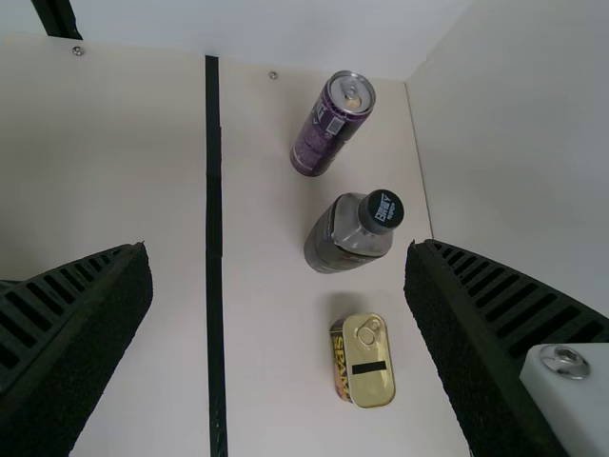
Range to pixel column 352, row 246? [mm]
369 mm

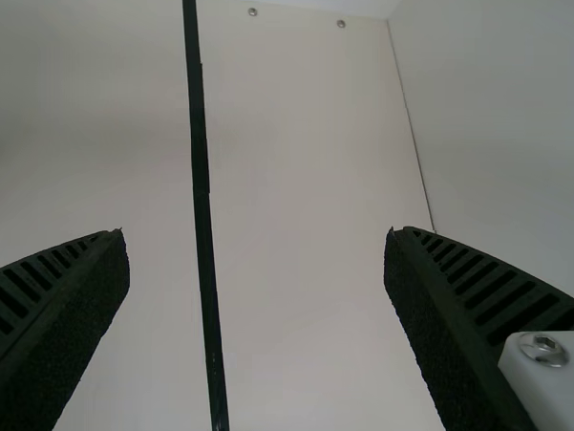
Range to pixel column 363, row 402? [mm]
424 mm

